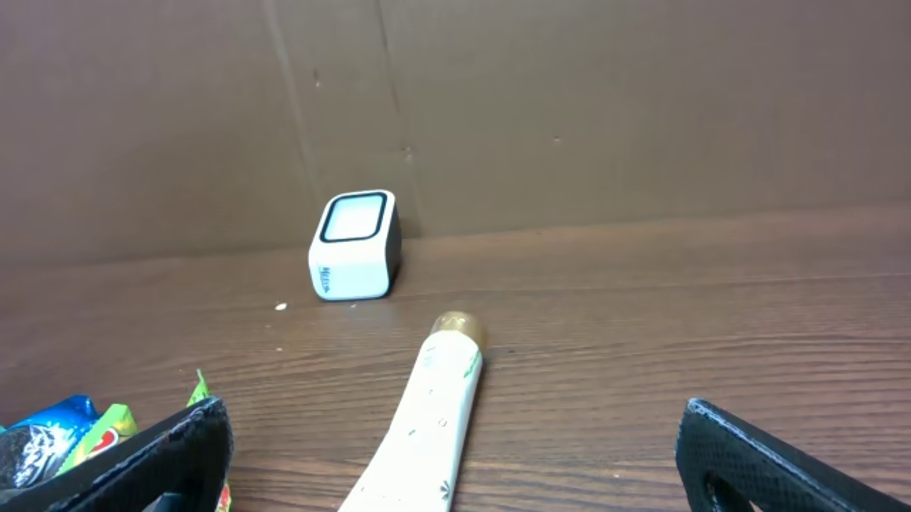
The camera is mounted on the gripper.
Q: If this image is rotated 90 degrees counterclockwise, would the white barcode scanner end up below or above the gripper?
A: Below
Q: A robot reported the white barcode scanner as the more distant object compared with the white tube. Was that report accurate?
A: Yes
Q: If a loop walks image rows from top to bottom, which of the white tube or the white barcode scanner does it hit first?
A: The white barcode scanner
